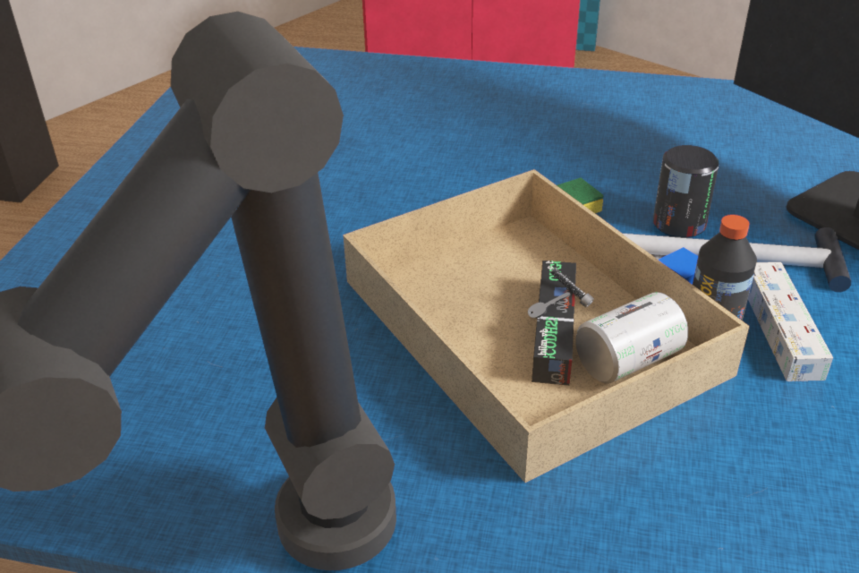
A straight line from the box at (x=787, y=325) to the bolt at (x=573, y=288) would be 252mm long.
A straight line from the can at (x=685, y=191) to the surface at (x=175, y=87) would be 799mm long.
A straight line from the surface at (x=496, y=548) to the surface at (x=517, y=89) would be 986mm long.
